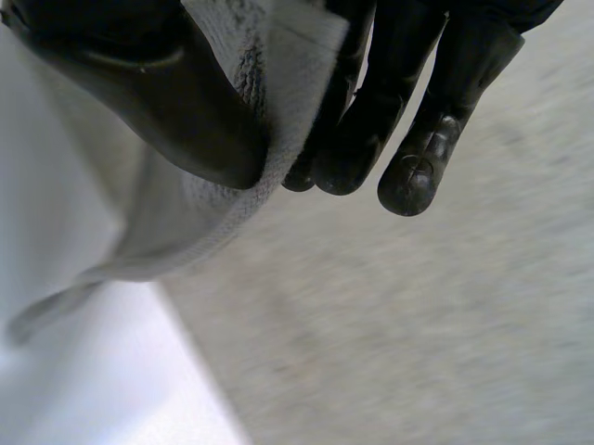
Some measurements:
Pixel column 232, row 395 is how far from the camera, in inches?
approximately 22.0 in
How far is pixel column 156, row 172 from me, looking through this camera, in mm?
approximately 594 mm
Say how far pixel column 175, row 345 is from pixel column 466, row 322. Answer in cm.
approximately 41.7 cm
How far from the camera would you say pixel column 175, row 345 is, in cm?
approximately 53.5 cm
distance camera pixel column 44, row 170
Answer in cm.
approximately 51.6 cm
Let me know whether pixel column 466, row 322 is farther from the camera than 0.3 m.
yes
